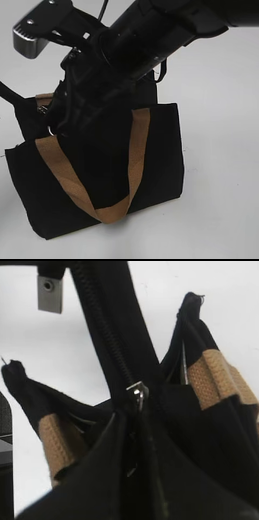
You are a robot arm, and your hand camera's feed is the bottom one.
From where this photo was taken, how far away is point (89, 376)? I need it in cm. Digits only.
33.3

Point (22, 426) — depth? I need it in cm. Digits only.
31.7

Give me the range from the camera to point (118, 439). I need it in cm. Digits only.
9.4

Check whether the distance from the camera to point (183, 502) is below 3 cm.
No

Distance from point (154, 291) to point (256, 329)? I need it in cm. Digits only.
14.3

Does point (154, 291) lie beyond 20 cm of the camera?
Yes

